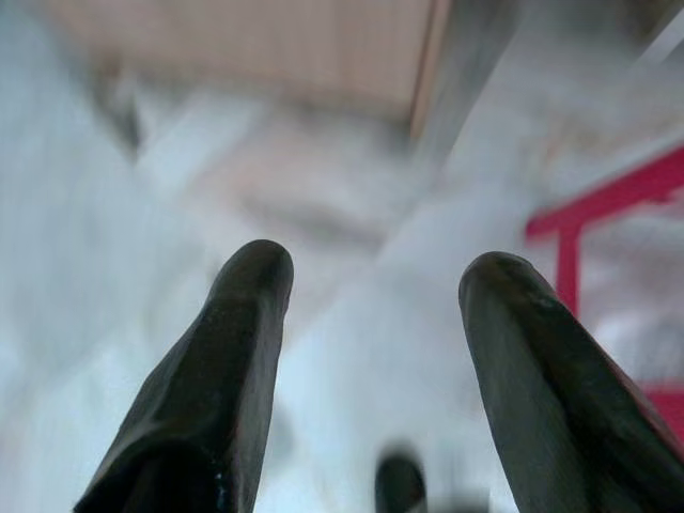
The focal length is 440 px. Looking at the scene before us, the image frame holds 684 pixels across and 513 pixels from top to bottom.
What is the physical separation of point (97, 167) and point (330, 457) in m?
0.658

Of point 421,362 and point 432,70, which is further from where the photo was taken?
point 421,362

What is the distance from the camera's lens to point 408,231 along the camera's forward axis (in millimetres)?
726

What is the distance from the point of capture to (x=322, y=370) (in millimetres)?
663

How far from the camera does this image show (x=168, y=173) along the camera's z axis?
0.795 metres

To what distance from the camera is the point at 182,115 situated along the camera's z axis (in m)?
0.821

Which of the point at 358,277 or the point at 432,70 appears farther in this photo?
the point at 358,277

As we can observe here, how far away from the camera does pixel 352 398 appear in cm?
65.1

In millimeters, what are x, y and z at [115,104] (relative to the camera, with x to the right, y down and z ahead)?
(-433, -286, 835)

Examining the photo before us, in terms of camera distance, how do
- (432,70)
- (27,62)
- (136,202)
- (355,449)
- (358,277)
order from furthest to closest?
(27,62) > (136,202) > (358,277) > (355,449) > (432,70)

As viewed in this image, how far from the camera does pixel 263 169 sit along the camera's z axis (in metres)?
0.788

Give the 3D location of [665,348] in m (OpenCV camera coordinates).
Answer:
(0.485, 0.144, 0.646)

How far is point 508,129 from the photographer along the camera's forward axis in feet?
2.574

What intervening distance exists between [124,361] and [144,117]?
452 millimetres

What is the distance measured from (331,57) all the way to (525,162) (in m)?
0.398

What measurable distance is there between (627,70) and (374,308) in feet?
2.190

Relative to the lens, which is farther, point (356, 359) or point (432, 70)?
point (356, 359)

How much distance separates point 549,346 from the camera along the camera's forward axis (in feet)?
0.219

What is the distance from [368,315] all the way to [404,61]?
0.367 meters

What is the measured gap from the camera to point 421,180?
75.8 cm

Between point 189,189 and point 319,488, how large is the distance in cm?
53.8

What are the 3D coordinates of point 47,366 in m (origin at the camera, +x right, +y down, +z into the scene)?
(-0.474, 0.182, 0.701)

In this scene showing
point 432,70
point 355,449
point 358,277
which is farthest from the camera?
point 358,277
